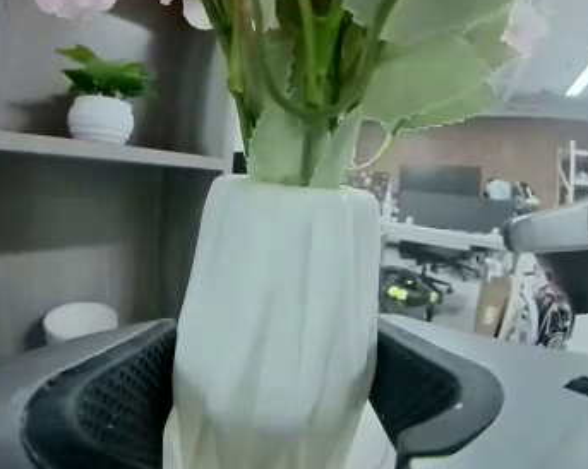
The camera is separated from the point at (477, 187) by 170 cm.
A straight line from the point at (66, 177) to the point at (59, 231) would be 6 cm long.
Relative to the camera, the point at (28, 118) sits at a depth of 17 cm.
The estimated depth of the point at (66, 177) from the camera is 22 cm.
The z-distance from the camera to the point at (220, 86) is 26 cm.
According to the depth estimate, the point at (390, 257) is 296 cm from the camera.
